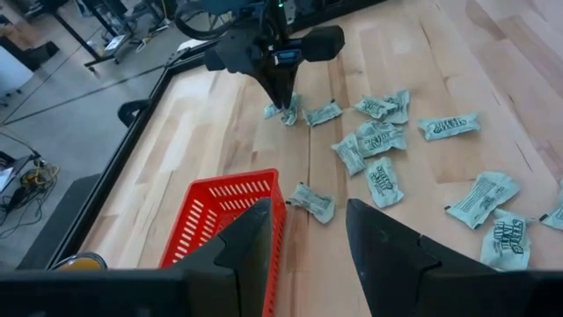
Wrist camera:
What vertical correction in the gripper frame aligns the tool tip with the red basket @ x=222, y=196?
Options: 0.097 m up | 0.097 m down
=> 0.097 m down
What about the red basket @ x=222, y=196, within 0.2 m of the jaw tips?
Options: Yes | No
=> No
